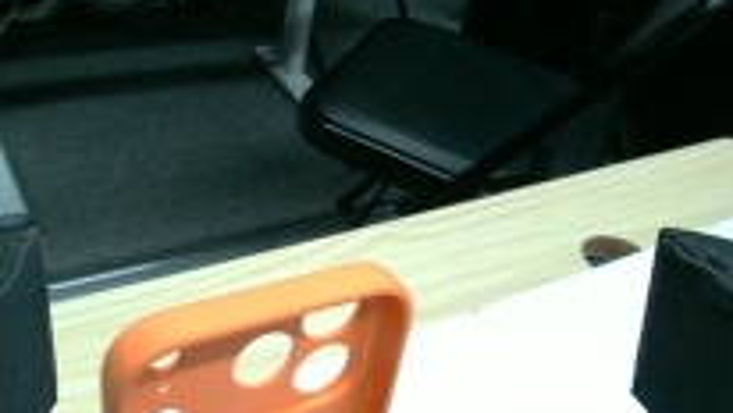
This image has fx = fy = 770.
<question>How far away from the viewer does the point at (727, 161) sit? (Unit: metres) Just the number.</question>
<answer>0.65</answer>
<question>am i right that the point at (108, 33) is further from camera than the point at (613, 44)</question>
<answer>yes</answer>
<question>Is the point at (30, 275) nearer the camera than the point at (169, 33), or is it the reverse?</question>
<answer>point at (30, 275)</answer>
